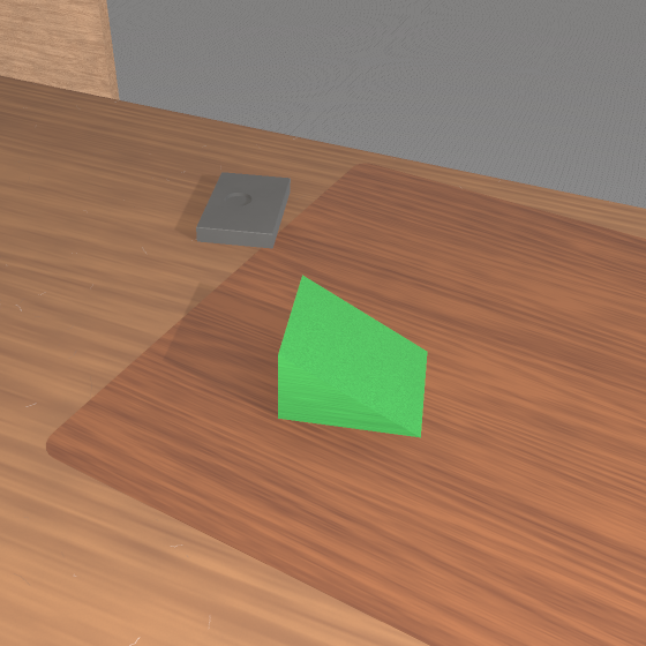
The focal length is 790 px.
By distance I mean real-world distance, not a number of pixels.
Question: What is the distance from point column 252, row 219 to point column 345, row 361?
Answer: approx. 7.6 inches

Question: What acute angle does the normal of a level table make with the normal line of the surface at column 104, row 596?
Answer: approx. 0°

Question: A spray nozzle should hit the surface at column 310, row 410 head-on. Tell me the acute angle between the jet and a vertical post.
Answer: approx. 90°

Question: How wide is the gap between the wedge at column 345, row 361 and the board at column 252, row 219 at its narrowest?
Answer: approx. 4.2 inches

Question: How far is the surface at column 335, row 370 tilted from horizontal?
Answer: approx. 30°

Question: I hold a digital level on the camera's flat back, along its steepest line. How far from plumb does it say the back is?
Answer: approx. 38°

